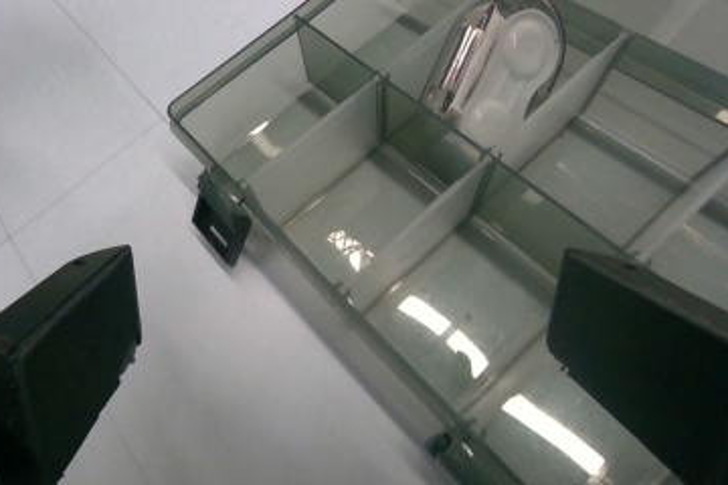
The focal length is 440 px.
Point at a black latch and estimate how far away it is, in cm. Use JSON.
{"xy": [221, 231], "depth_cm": 17.1}
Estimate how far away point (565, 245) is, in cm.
13.7
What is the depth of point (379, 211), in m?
0.177
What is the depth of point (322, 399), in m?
0.155
